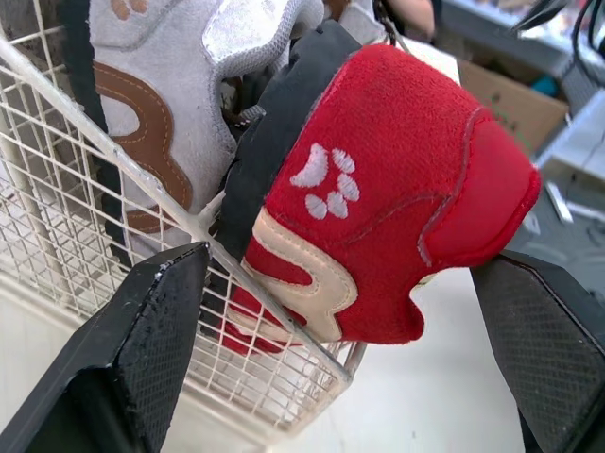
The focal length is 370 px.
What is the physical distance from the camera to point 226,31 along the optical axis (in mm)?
99

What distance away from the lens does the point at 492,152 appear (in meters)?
0.081

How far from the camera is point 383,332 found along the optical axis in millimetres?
107

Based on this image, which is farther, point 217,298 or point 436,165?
point 217,298

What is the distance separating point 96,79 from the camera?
11.3 centimetres

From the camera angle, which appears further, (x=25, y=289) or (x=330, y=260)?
(x=25, y=289)

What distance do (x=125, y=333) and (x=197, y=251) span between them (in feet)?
0.111

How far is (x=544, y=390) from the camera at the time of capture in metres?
0.069

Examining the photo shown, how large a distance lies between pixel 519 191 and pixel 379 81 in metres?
0.039

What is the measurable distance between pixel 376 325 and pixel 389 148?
51 mm

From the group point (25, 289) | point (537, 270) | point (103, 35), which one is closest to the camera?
point (537, 270)

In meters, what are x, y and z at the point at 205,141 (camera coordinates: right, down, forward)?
(-0.029, -0.025, 0.108)

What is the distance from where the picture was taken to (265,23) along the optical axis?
10.4 centimetres

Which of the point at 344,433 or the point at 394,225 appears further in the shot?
the point at 344,433

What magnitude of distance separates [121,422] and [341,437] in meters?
0.184

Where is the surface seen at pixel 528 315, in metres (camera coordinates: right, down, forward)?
(0.045, 0.018, 0.074)

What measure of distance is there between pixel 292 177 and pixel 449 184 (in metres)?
0.035

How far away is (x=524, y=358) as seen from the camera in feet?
0.249

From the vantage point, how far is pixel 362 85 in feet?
0.274

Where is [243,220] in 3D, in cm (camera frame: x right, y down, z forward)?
(-1.8, -0.2, 10.9)

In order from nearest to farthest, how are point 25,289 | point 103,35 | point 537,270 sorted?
1. point 537,270
2. point 103,35
3. point 25,289

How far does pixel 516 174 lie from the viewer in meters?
0.082

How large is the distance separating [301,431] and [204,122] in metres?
0.178
